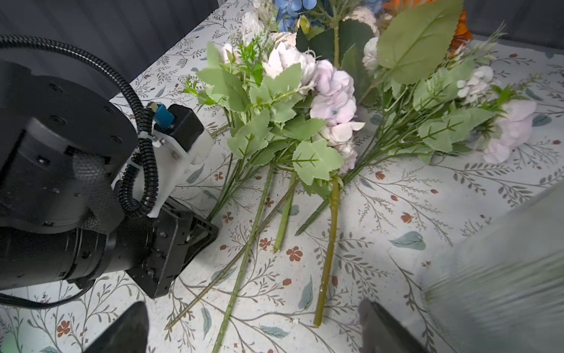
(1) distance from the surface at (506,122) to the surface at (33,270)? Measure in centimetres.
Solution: around 40.0 centimetres
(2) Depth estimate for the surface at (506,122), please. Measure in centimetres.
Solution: around 27.8 centimetres
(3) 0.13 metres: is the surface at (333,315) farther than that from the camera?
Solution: yes
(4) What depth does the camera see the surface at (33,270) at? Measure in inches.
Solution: around 5.1 inches
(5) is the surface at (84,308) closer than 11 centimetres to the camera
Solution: no
